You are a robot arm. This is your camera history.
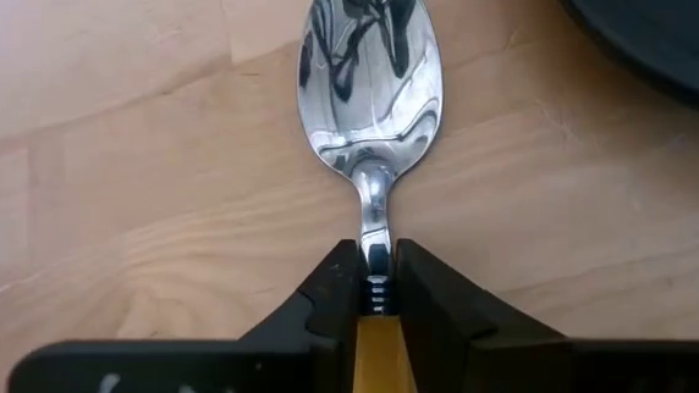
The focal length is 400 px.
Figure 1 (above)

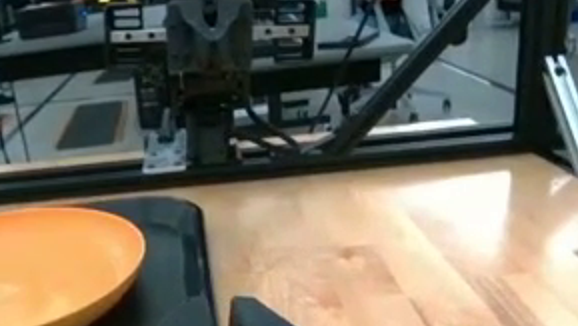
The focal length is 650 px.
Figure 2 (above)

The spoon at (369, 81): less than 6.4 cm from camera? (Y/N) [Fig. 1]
N
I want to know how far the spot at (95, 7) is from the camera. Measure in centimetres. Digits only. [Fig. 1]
17.4
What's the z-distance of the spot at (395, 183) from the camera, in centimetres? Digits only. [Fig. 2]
74.5
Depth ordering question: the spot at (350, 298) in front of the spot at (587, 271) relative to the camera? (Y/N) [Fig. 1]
Y
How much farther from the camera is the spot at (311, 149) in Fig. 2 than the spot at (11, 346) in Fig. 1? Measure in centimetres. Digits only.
66.0
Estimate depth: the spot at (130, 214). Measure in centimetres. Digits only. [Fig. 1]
14.6
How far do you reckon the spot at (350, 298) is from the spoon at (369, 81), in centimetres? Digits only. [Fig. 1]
7.2
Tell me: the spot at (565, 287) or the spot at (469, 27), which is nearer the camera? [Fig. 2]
spot at (565, 287)
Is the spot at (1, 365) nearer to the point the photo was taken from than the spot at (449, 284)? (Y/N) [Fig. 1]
N
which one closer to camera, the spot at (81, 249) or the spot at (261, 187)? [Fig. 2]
spot at (81, 249)
